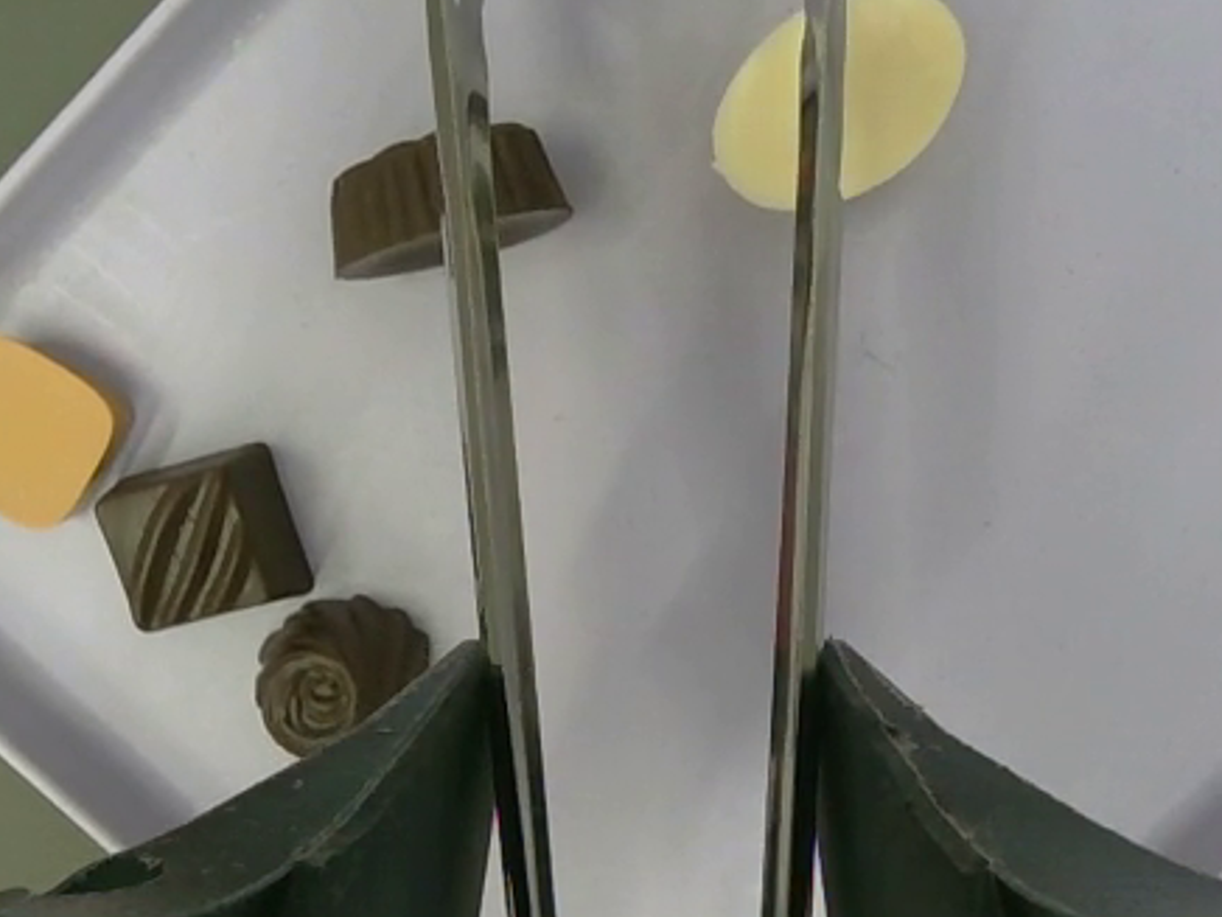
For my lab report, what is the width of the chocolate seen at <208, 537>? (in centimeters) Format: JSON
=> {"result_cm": 2.8}
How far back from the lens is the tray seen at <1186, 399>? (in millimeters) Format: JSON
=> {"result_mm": 185}
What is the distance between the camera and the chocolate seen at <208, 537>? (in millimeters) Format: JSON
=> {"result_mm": 173}
